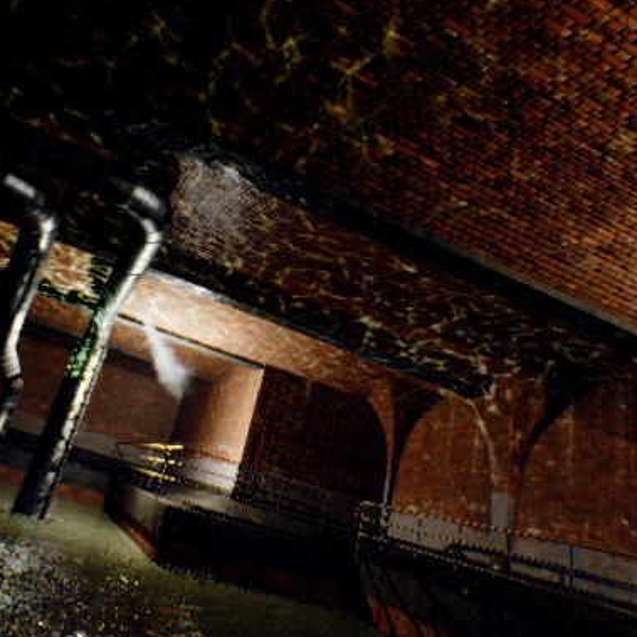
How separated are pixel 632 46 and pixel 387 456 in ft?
48.8

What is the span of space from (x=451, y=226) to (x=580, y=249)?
5.56ft

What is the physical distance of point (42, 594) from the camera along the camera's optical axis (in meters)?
19.0

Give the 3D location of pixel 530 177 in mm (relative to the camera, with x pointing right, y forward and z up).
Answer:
(2380, 6506, 1662)

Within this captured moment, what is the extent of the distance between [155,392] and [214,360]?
6.71 m

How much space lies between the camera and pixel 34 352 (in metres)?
22.3

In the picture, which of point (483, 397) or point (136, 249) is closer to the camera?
point (136, 249)

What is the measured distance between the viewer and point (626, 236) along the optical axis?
726cm

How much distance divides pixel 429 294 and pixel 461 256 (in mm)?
2584

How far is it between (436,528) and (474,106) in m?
12.7

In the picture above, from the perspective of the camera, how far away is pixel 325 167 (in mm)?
6600

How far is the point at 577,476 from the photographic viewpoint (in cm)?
1261

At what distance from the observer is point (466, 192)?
681cm

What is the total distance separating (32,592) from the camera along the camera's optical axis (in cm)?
1886

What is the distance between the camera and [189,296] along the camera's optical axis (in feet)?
43.5

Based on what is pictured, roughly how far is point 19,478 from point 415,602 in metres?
15.1

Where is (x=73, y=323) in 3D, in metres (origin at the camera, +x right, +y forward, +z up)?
(-8.84, 18.27, -0.16)

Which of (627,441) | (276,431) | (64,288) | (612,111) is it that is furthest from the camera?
(276,431)

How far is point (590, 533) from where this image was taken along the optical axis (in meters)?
12.0

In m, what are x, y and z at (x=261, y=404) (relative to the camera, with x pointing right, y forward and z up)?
(-1.82, 16.39, -2.51)

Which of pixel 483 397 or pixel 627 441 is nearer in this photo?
pixel 627 441

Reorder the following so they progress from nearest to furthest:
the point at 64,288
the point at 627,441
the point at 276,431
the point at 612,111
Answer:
the point at 612,111 → the point at 627,441 → the point at 64,288 → the point at 276,431

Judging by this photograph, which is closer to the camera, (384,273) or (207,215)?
(207,215)
